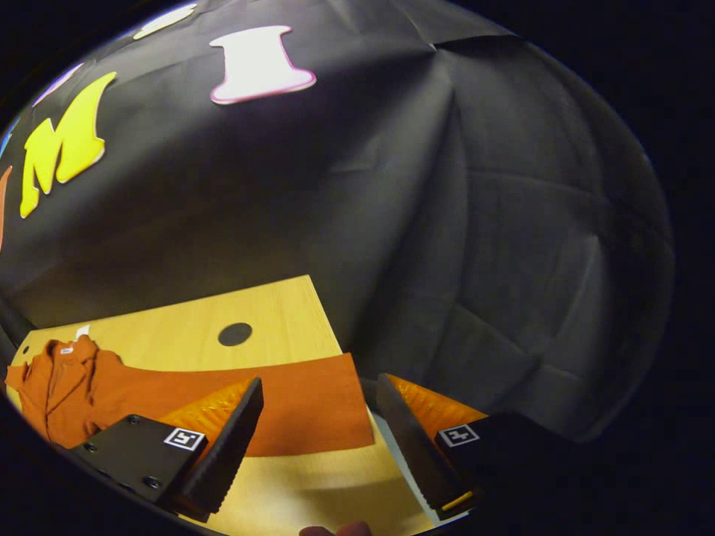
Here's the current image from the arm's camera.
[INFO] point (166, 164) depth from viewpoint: 26.2 cm
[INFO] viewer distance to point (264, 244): 40.6 cm
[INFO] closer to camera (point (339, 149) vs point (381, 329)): point (339, 149)
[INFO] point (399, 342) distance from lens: 59.2 cm
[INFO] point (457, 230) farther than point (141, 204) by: 20.4 cm
